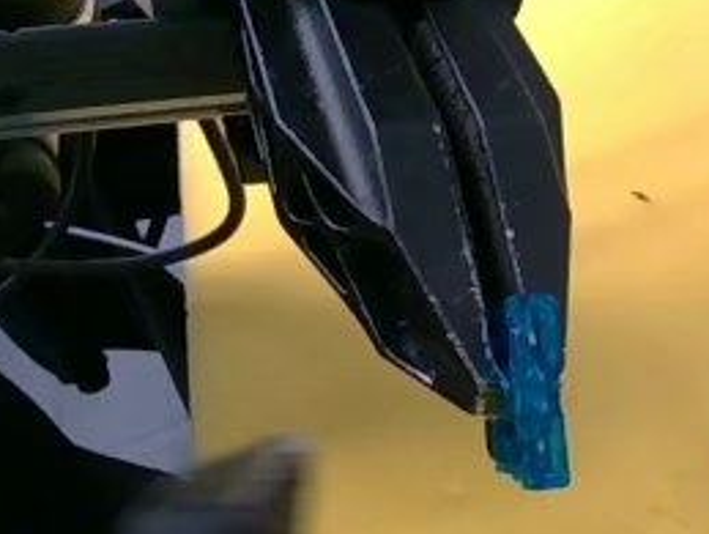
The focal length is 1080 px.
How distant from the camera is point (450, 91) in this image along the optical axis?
4.89 inches

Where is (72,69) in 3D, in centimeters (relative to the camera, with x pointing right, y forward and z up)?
(-3.9, 15.6, 2.7)

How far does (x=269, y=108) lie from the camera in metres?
0.129

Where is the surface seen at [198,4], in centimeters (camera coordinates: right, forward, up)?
(-2.1, 15.3, 3.6)

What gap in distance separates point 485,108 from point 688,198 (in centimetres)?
19.7

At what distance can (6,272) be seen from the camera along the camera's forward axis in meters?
0.325

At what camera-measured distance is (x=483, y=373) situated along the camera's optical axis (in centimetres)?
10.0

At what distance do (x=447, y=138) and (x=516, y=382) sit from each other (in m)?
0.031

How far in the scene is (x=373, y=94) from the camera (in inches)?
4.76

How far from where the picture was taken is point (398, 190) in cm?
11.2

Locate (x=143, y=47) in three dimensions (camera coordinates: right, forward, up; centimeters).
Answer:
(-2.9, 15.2, 3.0)

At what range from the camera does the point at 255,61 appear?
134mm

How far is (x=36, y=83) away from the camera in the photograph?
155 millimetres

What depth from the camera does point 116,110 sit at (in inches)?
6.08
